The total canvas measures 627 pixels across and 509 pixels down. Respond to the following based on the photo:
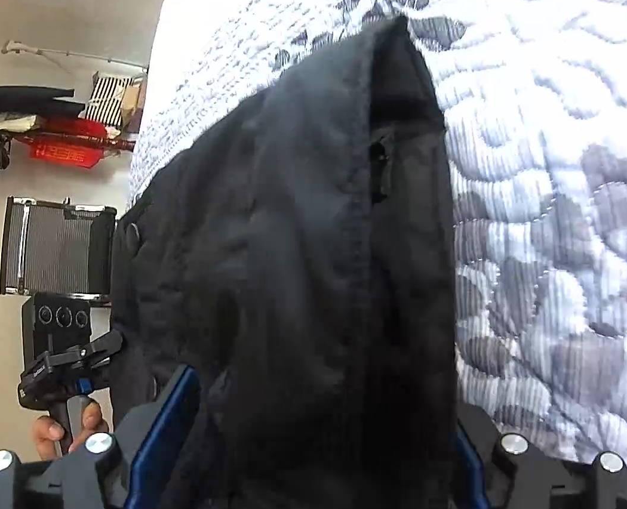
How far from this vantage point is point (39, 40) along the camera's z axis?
1.712m

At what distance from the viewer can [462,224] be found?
0.146 metres

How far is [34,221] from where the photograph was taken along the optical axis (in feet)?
4.466

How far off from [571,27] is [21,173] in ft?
8.346

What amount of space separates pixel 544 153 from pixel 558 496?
0.118m

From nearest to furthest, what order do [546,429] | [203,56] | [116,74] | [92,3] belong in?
[546,429]
[203,56]
[92,3]
[116,74]

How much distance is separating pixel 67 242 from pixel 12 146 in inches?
34.51

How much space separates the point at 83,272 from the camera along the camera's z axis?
1673 millimetres

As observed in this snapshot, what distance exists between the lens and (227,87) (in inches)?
15.02

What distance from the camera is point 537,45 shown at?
119 mm

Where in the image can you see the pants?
(304,257)

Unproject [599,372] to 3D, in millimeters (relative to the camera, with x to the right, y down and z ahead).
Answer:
(97, 37, 91)

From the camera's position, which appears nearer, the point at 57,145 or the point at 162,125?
the point at 162,125

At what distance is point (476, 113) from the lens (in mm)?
145

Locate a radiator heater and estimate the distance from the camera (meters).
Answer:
(55, 245), 1.505 meters

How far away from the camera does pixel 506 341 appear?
123mm

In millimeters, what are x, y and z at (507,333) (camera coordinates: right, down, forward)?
(74, 29, 123)

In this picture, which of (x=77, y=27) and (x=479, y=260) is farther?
(x=77, y=27)

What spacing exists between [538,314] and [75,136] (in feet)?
7.615
